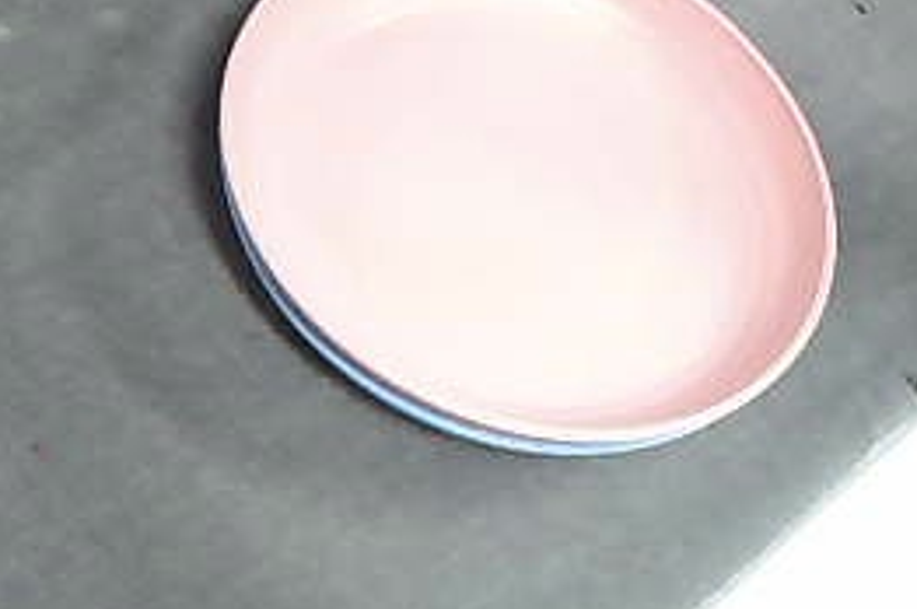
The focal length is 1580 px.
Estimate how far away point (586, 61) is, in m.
0.56
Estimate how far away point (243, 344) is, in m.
0.47
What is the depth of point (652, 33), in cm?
56.6
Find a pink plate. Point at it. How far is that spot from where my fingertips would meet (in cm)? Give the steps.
Where the fingertips would meet: pixel (526, 508), depth ≈ 12.3 cm
Pink plate: pixel (523, 169), depth ≈ 52.7 cm
Ahead = object depth − fingertip depth = 52.7 − 12.3 = 40.4 cm
Right of the fingertips ≈ 0.2 cm
Down from the fingertips ≈ -1.5 cm
Distance = √(ahead² + right² + down²) = √(40.4² + 0.2² + (-1.5)²) = 40.4 cm
